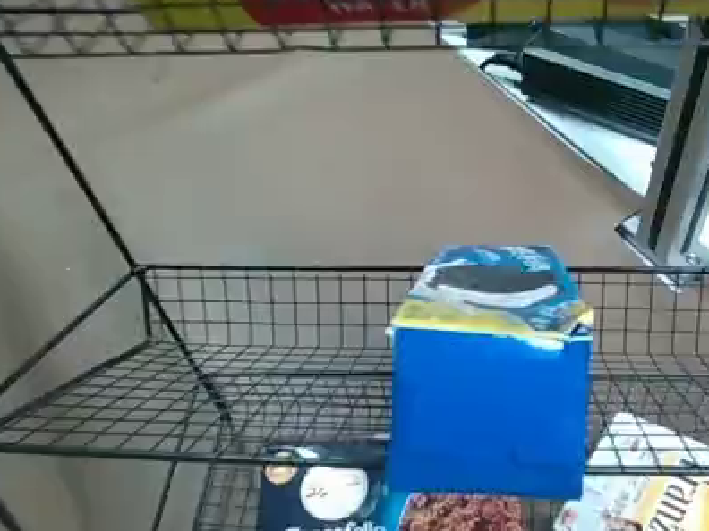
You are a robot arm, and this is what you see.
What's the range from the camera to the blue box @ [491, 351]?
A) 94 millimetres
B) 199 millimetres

B

